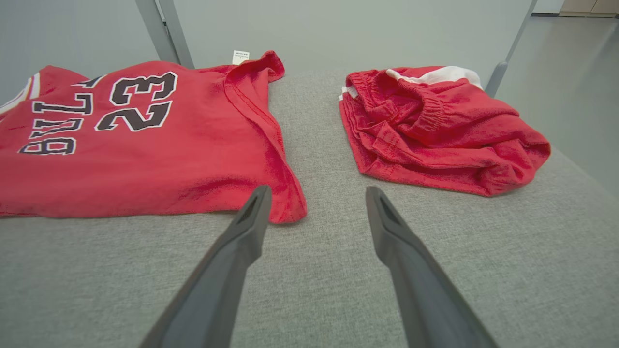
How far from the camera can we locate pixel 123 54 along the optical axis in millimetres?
570

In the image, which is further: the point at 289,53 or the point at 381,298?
the point at 289,53

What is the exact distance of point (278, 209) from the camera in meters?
0.165

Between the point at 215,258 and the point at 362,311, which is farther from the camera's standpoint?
the point at 362,311

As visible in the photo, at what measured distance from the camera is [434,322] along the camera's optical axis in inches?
2.23

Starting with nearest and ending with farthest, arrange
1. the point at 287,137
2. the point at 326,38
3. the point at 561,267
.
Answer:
the point at 561,267 < the point at 287,137 < the point at 326,38

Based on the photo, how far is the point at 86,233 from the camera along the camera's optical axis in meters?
0.161

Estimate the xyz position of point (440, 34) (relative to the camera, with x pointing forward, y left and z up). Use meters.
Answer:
(0.658, -0.371, 0.390)

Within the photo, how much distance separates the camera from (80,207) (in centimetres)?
16.6

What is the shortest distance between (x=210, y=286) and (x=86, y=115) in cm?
31.2

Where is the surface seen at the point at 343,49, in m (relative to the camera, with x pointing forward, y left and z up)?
(0.648, -0.097, 0.336)

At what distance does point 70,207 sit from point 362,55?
69.2 centimetres

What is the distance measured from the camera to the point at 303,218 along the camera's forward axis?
170 millimetres

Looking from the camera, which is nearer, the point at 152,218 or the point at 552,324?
the point at 552,324

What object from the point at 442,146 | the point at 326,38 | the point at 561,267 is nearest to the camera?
the point at 561,267

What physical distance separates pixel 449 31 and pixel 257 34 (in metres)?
0.531

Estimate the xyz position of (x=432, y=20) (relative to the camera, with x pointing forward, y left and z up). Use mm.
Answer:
(630, -335, 412)

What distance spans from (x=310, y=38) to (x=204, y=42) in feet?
0.870

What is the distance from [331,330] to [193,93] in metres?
0.250

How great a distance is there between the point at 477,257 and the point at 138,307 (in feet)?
0.675

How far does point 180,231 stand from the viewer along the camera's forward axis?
0.534ft

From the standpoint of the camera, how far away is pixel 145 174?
0.176m

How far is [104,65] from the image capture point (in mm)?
577
